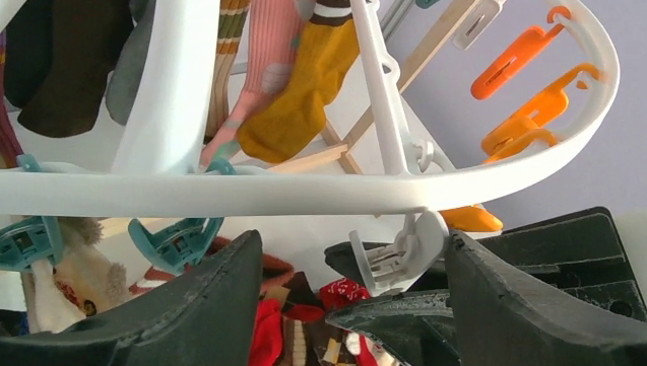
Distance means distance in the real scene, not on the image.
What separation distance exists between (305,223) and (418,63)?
30.6 centimetres

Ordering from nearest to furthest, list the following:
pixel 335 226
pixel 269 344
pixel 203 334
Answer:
pixel 203 334 → pixel 269 344 → pixel 335 226

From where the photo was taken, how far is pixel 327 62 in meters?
0.489

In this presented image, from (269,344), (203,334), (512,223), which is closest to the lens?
(203,334)

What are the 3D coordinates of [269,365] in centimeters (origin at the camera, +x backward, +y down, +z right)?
(-43.6, 18.1, -5.3)

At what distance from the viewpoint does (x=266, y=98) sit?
529mm

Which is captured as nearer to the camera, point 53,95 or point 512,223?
point 53,95

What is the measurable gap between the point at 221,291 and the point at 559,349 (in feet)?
0.236

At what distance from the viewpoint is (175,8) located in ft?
0.548

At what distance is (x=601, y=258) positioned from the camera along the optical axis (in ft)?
0.574

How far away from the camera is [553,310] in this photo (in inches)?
2.99

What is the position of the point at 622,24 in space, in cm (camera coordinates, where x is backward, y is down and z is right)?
(-67.0, -25.9, 48.7)

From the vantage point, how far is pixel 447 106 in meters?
0.970

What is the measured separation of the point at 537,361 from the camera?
0.070 meters

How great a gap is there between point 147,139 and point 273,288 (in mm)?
406

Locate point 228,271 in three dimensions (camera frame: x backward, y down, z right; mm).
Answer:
(-109, 22, -23)

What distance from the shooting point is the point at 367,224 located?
0.767 meters

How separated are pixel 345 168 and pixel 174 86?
0.653m

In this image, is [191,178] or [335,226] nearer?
[191,178]

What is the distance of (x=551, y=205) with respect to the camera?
2.819ft

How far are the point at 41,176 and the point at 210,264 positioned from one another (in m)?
0.059

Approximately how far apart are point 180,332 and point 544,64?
862 millimetres

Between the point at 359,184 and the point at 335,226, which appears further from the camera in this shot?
the point at 335,226
